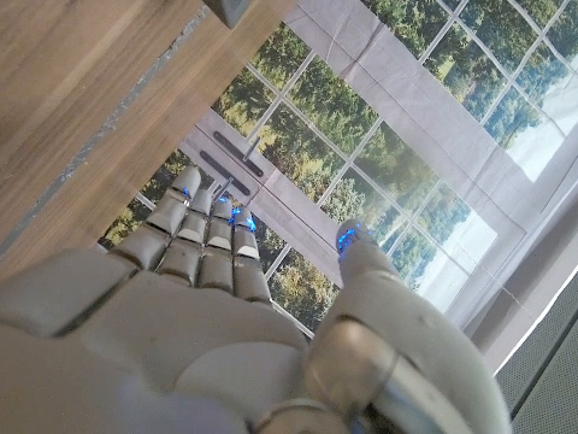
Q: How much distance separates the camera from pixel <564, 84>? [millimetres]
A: 734
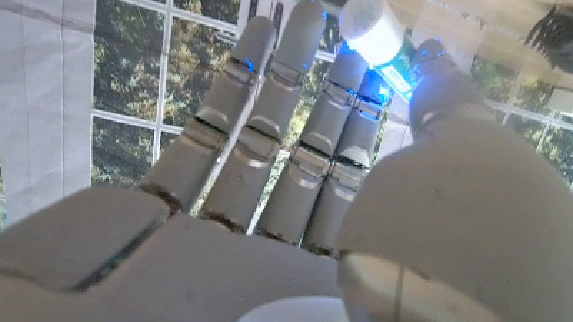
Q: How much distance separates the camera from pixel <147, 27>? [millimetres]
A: 583
